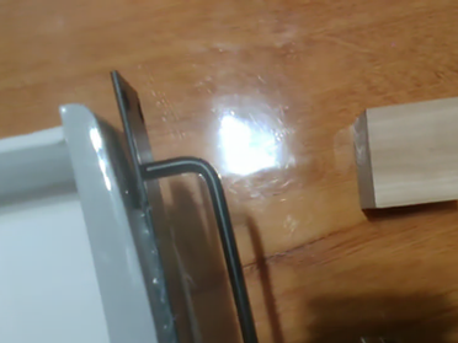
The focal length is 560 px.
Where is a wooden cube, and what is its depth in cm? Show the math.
Location: (416, 135)
Edges: (410, 103), (421, 202)
Apparent size = √((421 − 410)² + (202 − 103)²) = 100 px
Real size ≈ 5.7 cm
Distance from the camera = focal length × real size / apparent size = 560 × 5.7 / 100 = 31.9 cm
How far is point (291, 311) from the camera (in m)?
0.376
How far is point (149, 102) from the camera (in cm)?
37.0
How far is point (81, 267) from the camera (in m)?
0.266
